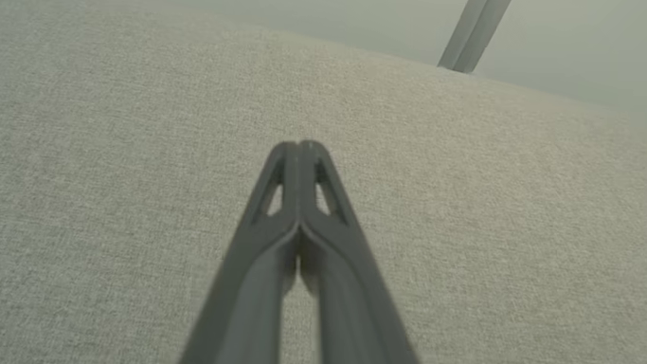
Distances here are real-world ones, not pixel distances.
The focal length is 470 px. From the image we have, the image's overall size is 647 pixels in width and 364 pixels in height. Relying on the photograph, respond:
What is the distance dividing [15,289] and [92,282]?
0.104 feet

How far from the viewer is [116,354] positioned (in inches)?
7.55

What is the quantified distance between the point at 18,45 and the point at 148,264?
0.734 ft

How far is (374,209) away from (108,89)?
0.196 metres

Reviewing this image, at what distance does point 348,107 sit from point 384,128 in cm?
3.3

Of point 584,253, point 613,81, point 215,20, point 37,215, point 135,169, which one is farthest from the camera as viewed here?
point 613,81

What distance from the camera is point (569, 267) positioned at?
30.1 cm

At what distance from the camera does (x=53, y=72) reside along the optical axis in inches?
11.94

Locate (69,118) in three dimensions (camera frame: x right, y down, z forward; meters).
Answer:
(-0.158, -0.039, 0.273)

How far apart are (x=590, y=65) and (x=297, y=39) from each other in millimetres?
640

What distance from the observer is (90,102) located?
29.0 centimetres

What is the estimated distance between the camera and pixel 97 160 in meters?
0.256

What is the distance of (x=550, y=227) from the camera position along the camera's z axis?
1.058 feet

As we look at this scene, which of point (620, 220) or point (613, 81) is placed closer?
point (620, 220)

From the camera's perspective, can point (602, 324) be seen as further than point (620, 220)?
No

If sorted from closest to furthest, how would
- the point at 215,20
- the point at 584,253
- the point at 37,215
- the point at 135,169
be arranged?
the point at 37,215, the point at 135,169, the point at 584,253, the point at 215,20

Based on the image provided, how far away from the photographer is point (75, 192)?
0.237m

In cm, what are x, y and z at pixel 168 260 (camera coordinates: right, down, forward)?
(-7.6, 3.8, 22.5)

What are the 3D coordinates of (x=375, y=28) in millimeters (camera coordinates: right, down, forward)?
(90, -262, 774)

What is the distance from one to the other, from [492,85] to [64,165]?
0.425 metres

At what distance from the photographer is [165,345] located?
7.85 inches

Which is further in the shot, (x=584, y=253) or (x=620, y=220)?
(x=620, y=220)

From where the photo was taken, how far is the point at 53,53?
321mm
